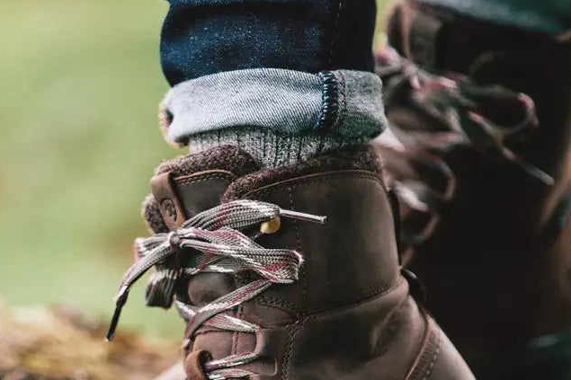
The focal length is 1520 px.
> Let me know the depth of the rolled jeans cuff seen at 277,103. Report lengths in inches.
27.1
